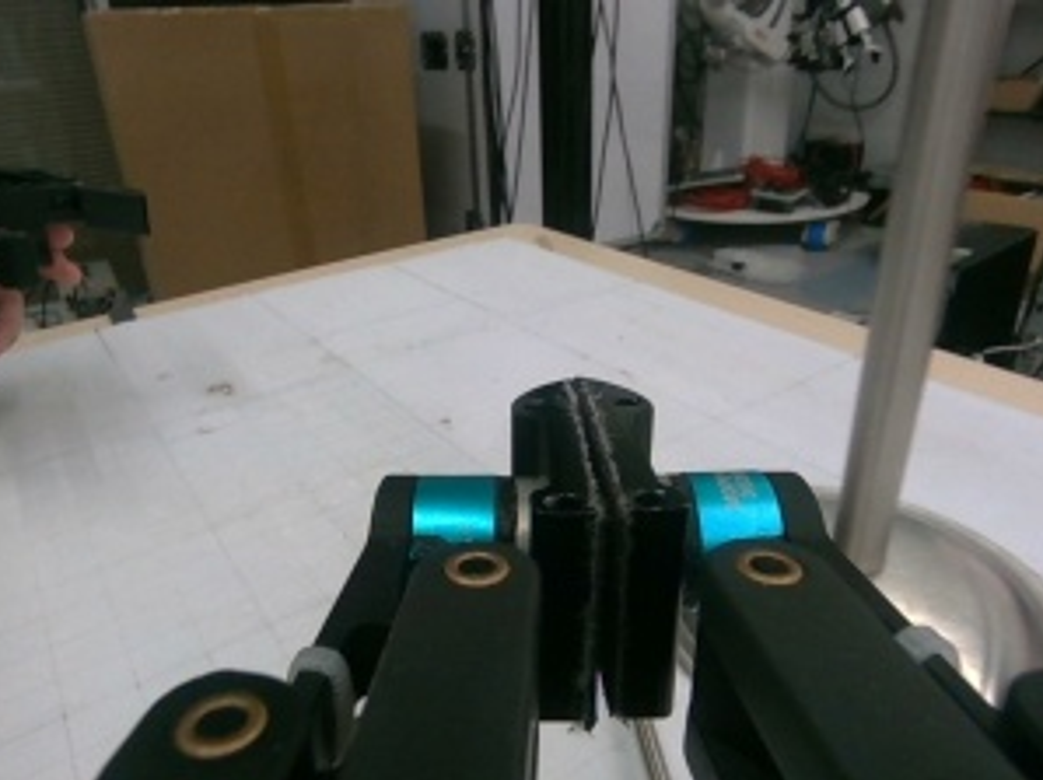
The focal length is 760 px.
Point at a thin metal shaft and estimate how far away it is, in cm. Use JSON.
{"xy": [908, 316], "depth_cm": 22.5}
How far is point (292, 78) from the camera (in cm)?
186.9
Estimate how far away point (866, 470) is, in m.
0.251
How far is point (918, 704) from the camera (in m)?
0.051
